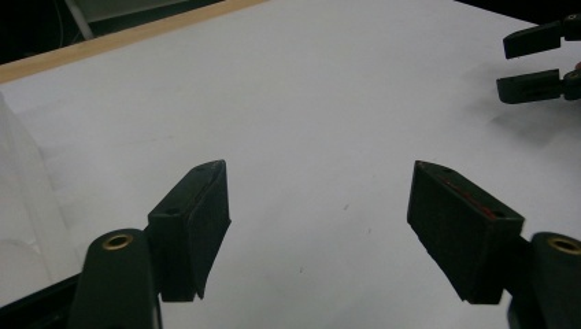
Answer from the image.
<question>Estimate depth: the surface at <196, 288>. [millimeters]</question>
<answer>The depth is 71 mm.</answer>
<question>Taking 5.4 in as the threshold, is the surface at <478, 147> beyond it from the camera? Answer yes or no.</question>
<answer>Yes.</answer>
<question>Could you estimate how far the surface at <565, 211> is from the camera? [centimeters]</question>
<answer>Around 20.0 cm.</answer>
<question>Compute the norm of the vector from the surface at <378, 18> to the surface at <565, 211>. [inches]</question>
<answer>It comes to 12.2 in.</answer>
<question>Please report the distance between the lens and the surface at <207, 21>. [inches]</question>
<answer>It's 15.5 in away.</answer>
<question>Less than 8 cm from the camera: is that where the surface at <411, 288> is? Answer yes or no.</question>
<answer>No.</answer>
